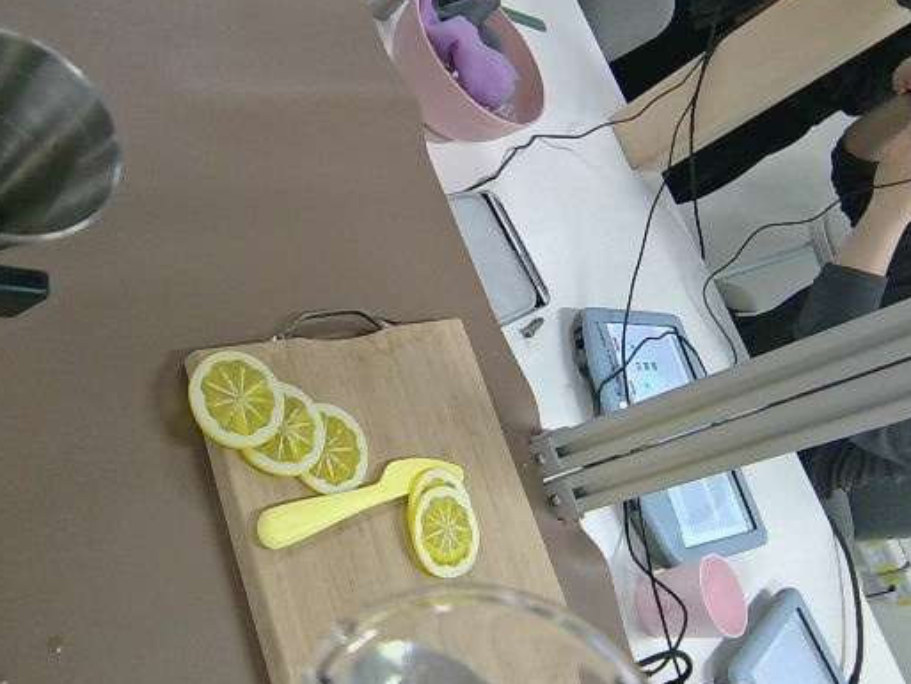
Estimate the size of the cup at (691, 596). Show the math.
True span ≈ 10.0 cm
Opposite edges: (636, 596), (743, 596)
Span in the image = 743 - 636 = 107 px
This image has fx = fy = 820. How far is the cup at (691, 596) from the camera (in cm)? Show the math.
Distance = focal length · true span / span in the image = 820 · 10.0 / 107 = 76.6 cm
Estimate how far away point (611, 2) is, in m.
1.38
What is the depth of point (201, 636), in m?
0.43
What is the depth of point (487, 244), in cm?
87.7
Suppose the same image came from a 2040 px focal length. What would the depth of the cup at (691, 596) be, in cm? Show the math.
Distance = focal length · true span / span in the image = 2040 · 10.0 / 107 = 190.7 cm
